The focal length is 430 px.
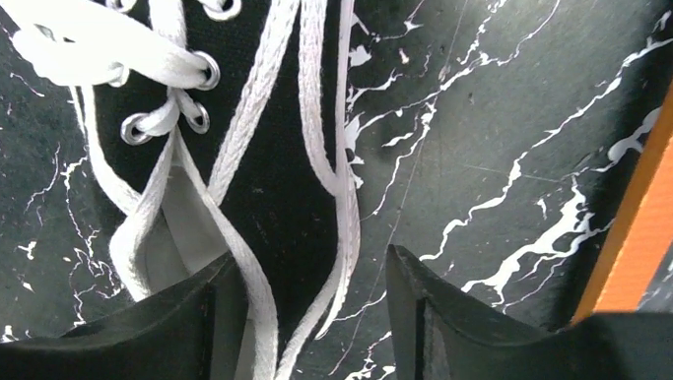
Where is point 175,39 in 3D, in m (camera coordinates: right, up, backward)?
(-0.035, 0.032, -0.093)

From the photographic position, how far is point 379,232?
0.196 m

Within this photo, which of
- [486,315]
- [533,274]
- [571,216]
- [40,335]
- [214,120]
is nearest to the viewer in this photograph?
[486,315]

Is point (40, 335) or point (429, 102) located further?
point (40, 335)

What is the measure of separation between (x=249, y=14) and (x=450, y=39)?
0.078 meters

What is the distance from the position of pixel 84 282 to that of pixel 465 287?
0.684ft

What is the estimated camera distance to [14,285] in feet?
0.807

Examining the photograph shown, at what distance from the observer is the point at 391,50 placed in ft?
0.484

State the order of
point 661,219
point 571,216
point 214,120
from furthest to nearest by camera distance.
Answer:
1. point 571,216
2. point 661,219
3. point 214,120

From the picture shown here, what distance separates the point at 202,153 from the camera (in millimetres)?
106

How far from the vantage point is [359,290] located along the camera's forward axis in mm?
220

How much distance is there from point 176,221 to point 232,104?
0.041 m

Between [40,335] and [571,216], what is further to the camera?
[40,335]

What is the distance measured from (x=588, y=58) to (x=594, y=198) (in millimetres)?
61

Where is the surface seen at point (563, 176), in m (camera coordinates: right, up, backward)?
(0.091, 0.005, -0.170)

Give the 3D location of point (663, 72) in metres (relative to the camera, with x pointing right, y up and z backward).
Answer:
(0.110, 0.040, -0.143)

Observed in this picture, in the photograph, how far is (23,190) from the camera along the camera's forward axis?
7.94 inches

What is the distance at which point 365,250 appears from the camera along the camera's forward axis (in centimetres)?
20.3

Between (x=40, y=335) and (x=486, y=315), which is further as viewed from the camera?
(x=40, y=335)

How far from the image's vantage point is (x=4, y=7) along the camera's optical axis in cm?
14.9

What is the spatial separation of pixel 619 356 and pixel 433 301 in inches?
2.31

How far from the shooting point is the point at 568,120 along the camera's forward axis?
0.511 feet

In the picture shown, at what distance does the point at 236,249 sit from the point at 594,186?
0.144 metres
